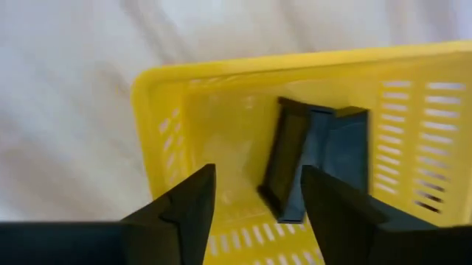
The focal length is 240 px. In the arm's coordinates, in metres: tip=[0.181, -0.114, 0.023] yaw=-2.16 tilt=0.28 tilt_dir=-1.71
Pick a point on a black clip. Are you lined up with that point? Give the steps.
Black clip: pixel (310, 159)
Spot straight below the gripper: (238, 150)
Gap right in the image ≈ 0.031 m
Gap up in the image ≈ 0.002 m
Image right, in the arm's axes = (cos(yaw), sin(yaw)) = (cos(-2.16), sin(-2.16)) = (-0.556, -0.831)
Image up, in the arm's axes = (-sin(yaw), cos(yaw)) = (0.831, -0.556)
Move = gap right * image right + gap up * image up = 0.031 * (-0.556, -0.831) + 0.002 * (0.831, -0.556) = (-0.016, -0.027) m
Goal = tip + move = (0.181, -0.114) + (-0.016, -0.027) = (0.165, -0.141) m
Distance to move = sqrt((-0.016)^2 + (-0.027)^2) = 0.031 m
Lined up (within 0.02 m)? 0.031 >= 0.02, so no
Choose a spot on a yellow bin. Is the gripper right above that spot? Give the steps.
Yellow bin: pixel (184, 117)
Spot straight below the gripper: (238, 150)
Gap right in the image ≈ -0.031 m
Gap up in the image ≈ 0.021 m
Image right, in the arm's axes = (cos(yaw), sin(yaw)) = (cos(-2.16), sin(-2.16)) = (-0.556, -0.831)
Image up, in the arm's axes = (-sin(yaw), cos(yaw)) = (0.831, -0.556)
Move = gap right * image right + gap up * image up = -0.031 * (-0.556, -0.831) + 0.021 * (0.831, -0.556) = (0.035, 0.014) m
Goal = tip + move = (0.181, -0.114) + (0.035, 0.014) = (0.216, -0.100) m
Distance to move = sqrt(0.035^2 + 0.014^2) = 0.038 m
Lined up (within 0.02 m)? 0.038 >= 0.02, so no
